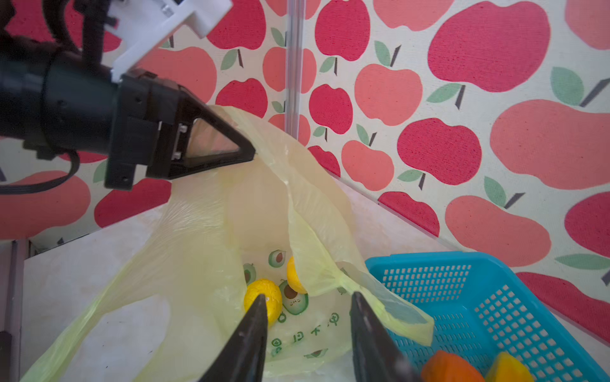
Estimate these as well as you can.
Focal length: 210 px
[INFO] closest between the surface at (159,258) and the surface at (358,133): the surface at (159,258)
[INFO] the surface at (193,233) / the surface at (353,144) distance: 554 mm
[INFO] sensor-to-surface at (345,337) distance: 358 mm
[INFO] the surface at (193,233) depth from viewpoint: 232 mm
[INFO] the surface at (497,251) to the surface at (345,337) straight line: 411 mm
[INFO] viewer distance to the surface at (353,144): 686 mm
